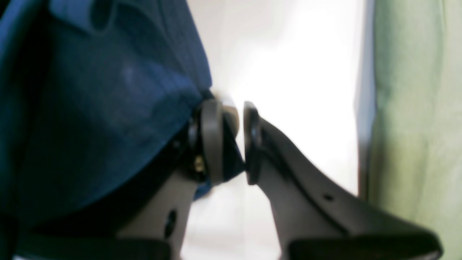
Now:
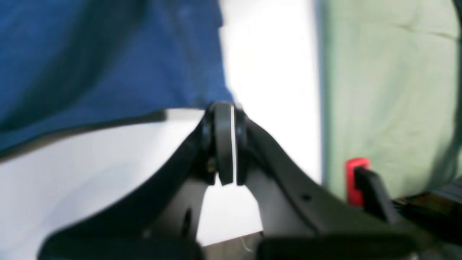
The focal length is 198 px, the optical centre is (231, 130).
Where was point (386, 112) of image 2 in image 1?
[449, 214]
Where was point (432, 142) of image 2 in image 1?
out of view
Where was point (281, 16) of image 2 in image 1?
[306, 126]
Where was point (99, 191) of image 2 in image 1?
out of view
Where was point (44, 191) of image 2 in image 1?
out of view
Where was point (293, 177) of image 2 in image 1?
on the gripper
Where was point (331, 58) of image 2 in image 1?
[379, 175]
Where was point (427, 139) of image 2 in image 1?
out of view
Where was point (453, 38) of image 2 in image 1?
out of view
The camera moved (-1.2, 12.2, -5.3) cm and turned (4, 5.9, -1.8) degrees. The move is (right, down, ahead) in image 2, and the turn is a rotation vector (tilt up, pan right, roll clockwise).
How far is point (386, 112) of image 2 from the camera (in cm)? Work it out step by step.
In image 1: (449, 214)
Lens distortion: too large to triangulate
Estimated depth ≈ 24.9 cm
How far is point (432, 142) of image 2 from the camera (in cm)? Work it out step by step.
In image 1: out of view, so can't triangulate
Estimated depth ≈ 28.1 cm
